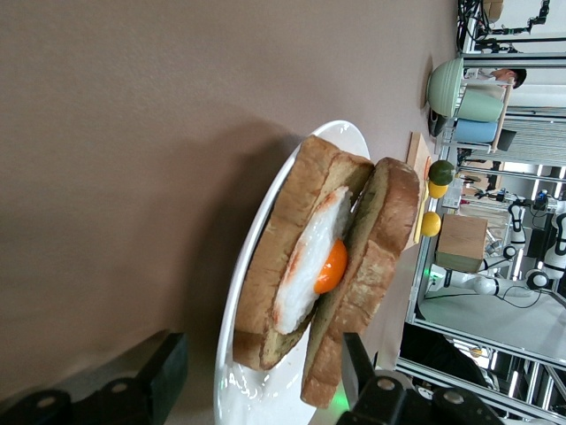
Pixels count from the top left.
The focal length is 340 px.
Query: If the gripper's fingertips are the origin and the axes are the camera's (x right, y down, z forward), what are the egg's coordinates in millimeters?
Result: (28, -41, 16)
